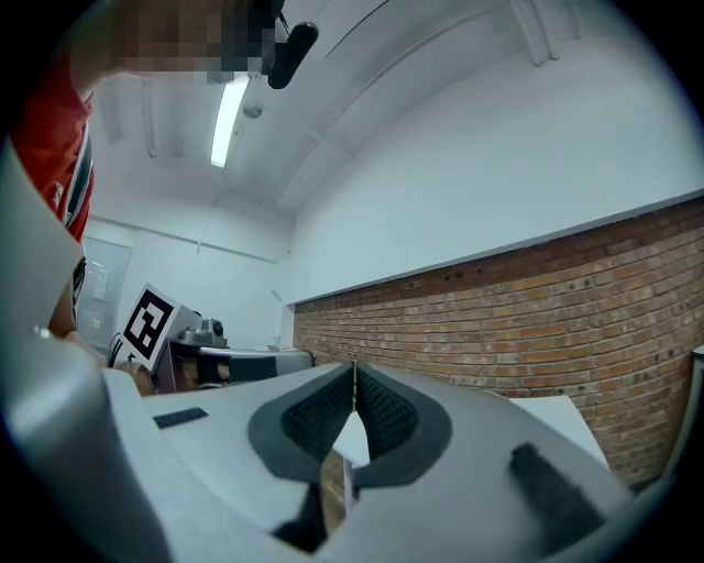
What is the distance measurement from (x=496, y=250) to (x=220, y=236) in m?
3.208

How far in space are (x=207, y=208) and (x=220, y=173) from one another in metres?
0.616

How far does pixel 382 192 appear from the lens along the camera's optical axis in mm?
1328

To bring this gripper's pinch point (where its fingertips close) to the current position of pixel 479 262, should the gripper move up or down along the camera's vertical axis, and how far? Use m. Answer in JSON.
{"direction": "up", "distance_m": 0.158}

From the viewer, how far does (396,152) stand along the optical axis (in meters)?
1.288

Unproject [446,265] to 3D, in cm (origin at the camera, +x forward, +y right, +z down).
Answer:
(86.6, 52.3, -8.6)

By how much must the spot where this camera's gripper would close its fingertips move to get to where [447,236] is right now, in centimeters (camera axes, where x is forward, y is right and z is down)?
(73.6, 53.1, -29.8)

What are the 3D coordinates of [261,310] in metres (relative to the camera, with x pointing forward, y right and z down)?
(2.324, -1.408, 0.458)

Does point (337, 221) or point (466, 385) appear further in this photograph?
point (337, 221)

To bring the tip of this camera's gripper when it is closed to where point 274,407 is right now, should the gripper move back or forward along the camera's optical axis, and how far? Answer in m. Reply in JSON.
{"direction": "back", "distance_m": 0.058}

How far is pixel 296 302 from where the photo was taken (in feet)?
7.568

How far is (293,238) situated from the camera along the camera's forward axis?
2910 mm

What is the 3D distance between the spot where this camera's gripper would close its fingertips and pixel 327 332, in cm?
177.6

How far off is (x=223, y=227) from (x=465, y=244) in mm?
3122

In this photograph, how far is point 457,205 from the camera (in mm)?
818

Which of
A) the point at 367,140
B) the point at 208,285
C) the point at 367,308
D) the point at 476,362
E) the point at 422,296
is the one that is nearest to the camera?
the point at 476,362

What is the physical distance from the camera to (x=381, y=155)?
1.453m

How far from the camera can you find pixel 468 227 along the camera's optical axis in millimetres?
758

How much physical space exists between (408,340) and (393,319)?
0.634 feet

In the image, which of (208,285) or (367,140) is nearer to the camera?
(367,140)

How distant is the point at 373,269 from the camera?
4.038ft

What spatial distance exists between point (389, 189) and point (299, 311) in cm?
203.0

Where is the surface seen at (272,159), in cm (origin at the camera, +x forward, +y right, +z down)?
(195.7, -118.0, -175.5)

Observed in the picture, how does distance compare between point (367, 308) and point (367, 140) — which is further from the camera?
point (367, 140)

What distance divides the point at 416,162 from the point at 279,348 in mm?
2787

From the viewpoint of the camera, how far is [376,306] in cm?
132.8

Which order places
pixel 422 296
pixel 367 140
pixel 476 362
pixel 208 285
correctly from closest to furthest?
pixel 476 362
pixel 422 296
pixel 367 140
pixel 208 285
